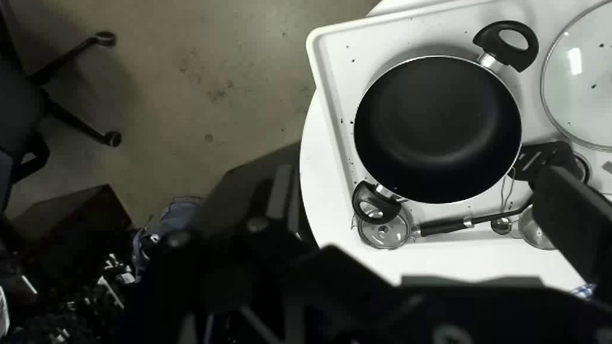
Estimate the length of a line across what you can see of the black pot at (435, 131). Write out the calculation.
True size ~ 24.6 cm
Edges: (419, 56), (473, 196)
Size in pixels = sqrt((473 - 419)**2 + (196 - 56)**2) = 150 px
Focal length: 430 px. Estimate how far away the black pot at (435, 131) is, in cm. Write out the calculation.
Distance from the camera = focal length * true size / size in pixels = 430 * 24.6 / 150 = 70.5 cm
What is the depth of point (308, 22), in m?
1.548
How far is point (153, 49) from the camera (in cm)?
174.1
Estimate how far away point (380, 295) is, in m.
0.086
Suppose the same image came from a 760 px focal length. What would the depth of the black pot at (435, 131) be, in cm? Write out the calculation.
Distance from the camera = focal length * true size / size in pixels = 760 * 24.6 / 150 = 124.6 cm
